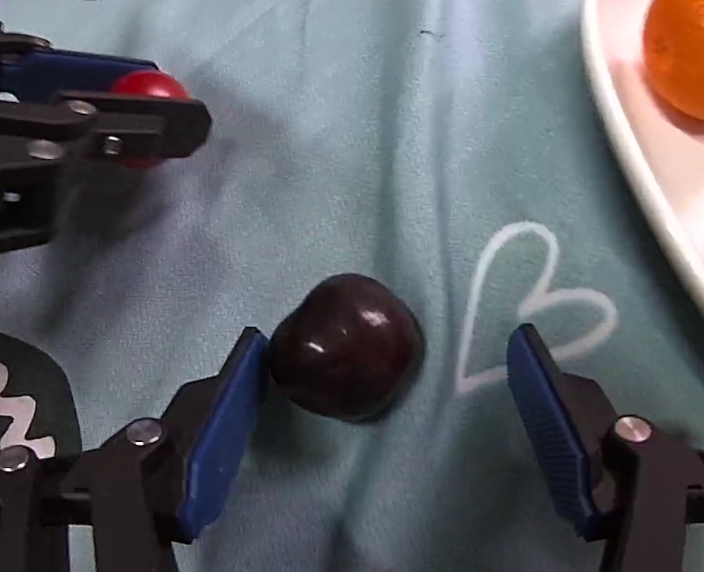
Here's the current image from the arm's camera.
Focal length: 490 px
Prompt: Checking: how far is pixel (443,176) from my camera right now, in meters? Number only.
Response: 0.136

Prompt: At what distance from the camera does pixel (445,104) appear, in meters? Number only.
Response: 0.144

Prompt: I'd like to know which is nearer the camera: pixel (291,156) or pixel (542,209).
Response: pixel (542,209)

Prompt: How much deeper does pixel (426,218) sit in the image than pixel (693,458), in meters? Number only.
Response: 0.065

